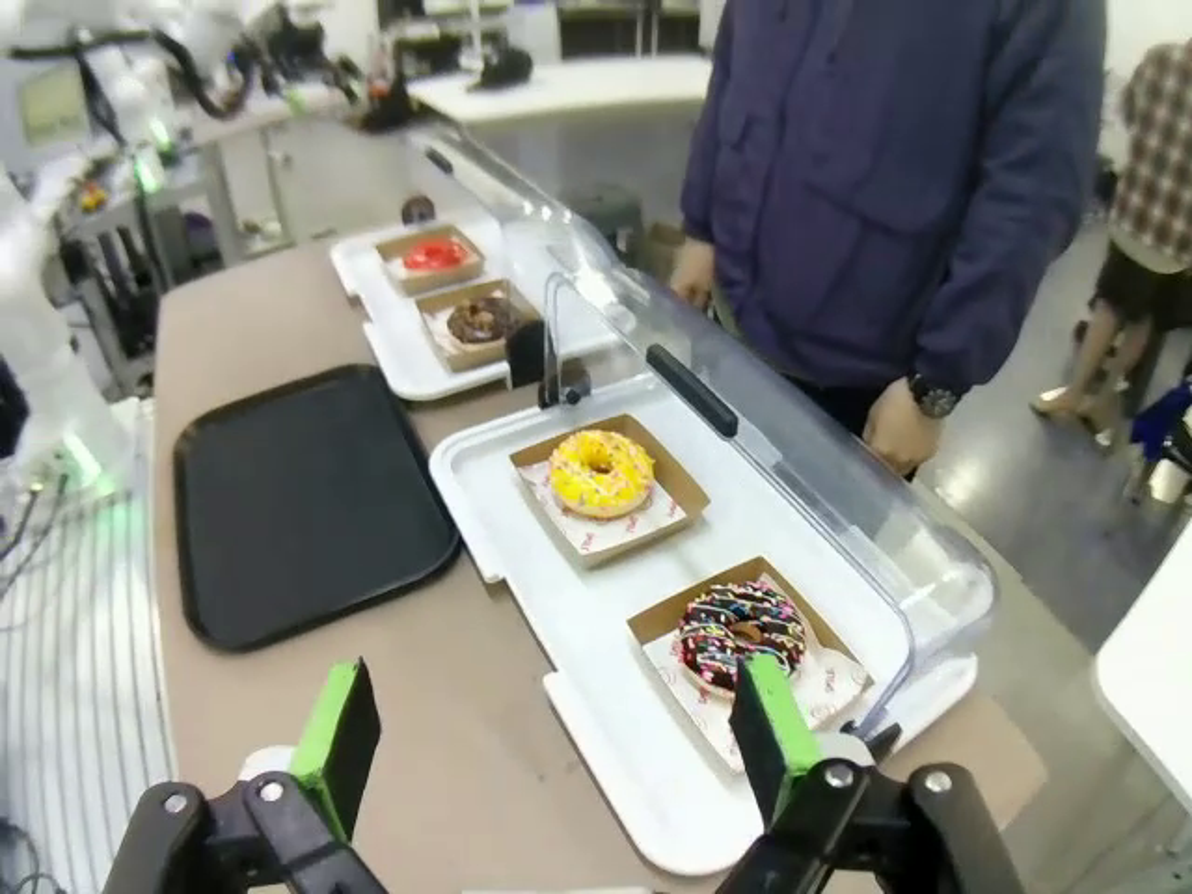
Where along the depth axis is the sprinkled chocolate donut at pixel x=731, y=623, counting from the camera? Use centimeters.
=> About 47.2cm
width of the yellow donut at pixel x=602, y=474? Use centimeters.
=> About 9.0cm
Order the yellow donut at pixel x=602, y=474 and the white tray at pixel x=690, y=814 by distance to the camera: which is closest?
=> The white tray
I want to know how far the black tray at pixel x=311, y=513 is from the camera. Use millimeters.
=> About 596mm
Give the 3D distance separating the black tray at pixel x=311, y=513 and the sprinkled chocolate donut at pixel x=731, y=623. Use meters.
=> About 0.392m
